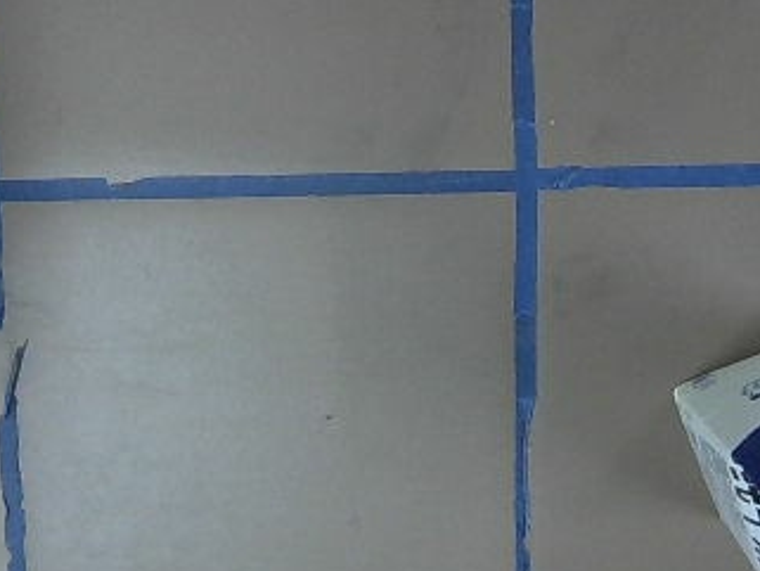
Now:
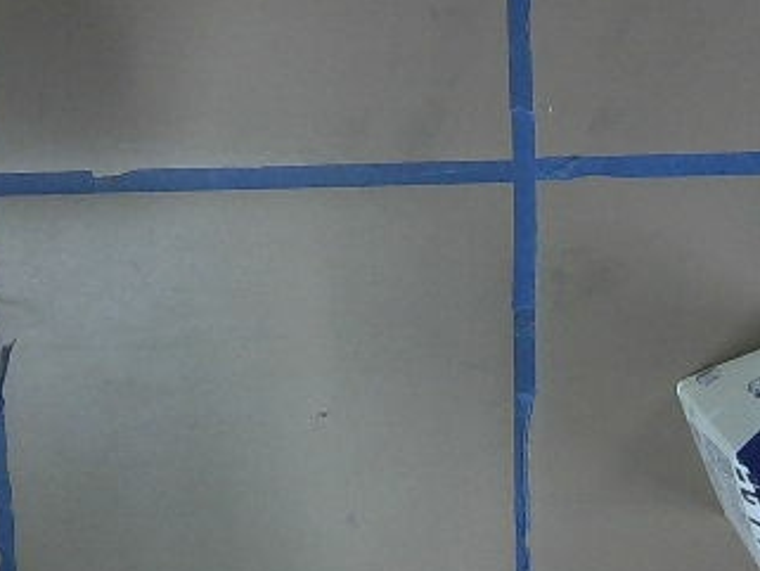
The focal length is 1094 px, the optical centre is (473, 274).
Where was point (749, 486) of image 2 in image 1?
[743, 485]
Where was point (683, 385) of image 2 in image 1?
[680, 389]
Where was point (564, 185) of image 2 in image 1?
[565, 195]
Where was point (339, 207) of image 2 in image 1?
[346, 214]
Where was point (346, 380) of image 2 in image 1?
[351, 383]
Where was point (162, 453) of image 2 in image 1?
[170, 454]
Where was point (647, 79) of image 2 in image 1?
[646, 92]
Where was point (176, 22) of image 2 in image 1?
[190, 34]
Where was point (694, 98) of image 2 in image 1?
[692, 111]
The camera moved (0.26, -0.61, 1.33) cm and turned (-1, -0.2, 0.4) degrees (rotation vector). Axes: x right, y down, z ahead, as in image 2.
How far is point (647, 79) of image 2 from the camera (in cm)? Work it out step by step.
Match in image 1: (646, 92)
Lens distortion: small
With the camera's turn undone = (646, 92) rotated by (1, 0.2, -0.4) degrees = (649, 71)
Disparity in y = 71 − 79 = -8 px, too small to triangulate
Estimated depth ≈ 47.2 cm
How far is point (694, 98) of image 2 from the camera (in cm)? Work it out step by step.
Match in image 1: (692, 111)
Lens distortion: small
With the camera's turn undone = (692, 111) rotated by (1, 0.2, -0.4) degrees = (695, 90)
Disparity in y = 90 − 98 = -8 px, too small to triangulate
Estimated depth ≈ 47.3 cm
